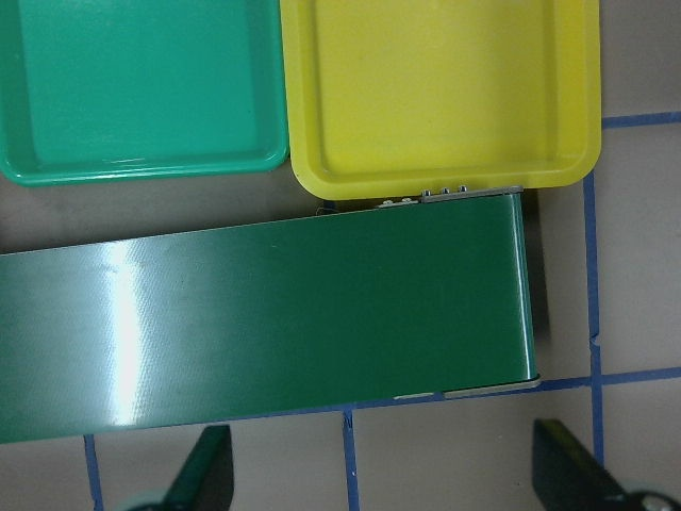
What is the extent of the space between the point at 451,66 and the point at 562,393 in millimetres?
321

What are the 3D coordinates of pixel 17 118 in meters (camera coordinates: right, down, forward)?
(-0.282, -0.119, 0.427)

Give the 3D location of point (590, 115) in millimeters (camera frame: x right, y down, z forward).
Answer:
(210, -119, 421)

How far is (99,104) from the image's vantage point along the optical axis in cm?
43.7

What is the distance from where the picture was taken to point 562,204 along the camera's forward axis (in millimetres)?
454

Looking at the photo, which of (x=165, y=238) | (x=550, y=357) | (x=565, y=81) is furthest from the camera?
(x=550, y=357)

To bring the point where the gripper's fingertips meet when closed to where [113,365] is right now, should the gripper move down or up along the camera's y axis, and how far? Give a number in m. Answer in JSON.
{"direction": "down", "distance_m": 0.029}

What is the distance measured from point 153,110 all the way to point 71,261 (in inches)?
5.93

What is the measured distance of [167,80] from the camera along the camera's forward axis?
43.6 cm

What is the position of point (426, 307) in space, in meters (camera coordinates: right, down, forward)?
(0.066, 0.041, 0.390)

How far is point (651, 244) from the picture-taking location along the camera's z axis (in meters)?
0.459

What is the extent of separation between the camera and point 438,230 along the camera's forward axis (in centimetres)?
38.5

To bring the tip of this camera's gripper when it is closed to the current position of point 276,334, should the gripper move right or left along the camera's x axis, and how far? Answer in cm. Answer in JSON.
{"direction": "left", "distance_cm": 6.4}

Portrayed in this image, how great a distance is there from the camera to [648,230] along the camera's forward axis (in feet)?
1.501

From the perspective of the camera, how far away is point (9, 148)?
420 millimetres

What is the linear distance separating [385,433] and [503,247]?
0.212 meters

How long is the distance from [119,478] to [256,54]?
1.360 ft

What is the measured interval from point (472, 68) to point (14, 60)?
401 millimetres

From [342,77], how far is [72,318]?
30.0 cm

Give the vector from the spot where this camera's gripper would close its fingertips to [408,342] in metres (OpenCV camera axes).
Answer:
(0.040, 0.011, 0.231)

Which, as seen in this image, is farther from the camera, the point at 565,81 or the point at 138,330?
the point at 565,81

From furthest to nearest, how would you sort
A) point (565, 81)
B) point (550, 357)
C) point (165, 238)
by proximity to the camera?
point (550, 357)
point (565, 81)
point (165, 238)

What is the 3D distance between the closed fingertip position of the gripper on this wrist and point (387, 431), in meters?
0.331

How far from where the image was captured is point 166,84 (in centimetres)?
43.7

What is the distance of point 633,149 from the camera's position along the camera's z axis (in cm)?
45.0

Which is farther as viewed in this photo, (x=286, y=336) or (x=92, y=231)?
(x=92, y=231)
